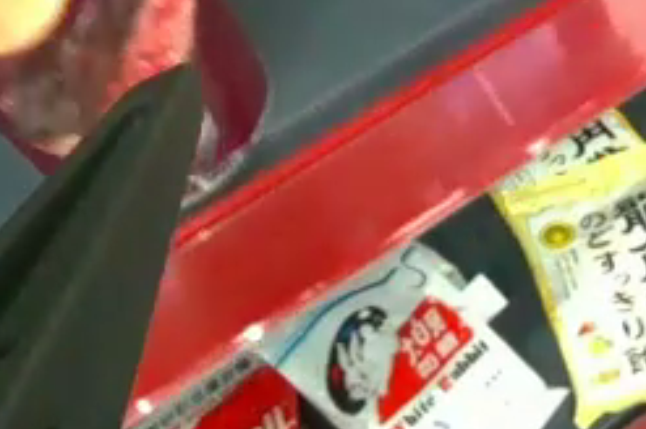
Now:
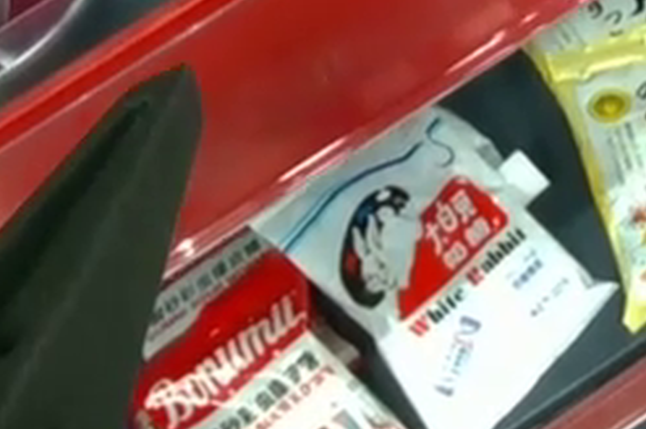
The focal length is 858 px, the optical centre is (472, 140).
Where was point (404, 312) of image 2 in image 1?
[383, 417]
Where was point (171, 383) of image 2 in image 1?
out of view
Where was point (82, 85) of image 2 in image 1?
[243, 206]
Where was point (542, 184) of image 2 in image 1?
[501, 303]
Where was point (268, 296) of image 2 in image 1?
[260, 407]
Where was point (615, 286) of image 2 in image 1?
[567, 390]
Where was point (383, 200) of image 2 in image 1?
[364, 318]
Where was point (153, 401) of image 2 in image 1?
out of view
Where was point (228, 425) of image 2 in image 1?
out of view
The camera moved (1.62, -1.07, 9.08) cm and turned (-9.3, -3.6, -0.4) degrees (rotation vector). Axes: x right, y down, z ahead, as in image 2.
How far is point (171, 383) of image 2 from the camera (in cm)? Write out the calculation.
Match in image 1: out of view, so can't triangulate
Depth ≈ 50.7 cm
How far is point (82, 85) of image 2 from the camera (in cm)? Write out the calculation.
Match in image 1: (243, 206)
Lens distortion: small
With the camera's turn undone = (243, 206) rotated by (9.3, 3.6, 0.4) degrees = (300, 65)
Shift in x = 300 - 82 = 218 px
Pixels from centre = 300 - 472 = -172 px
Depth = (focal length * move right - pixels from centre * move ahead) / shift = (858 * 1.62 - (-172) * 9.08) / 218 = (1389.96 - (-1561.76)) / 218 = 2951.72 / 218 = 13.5 cm
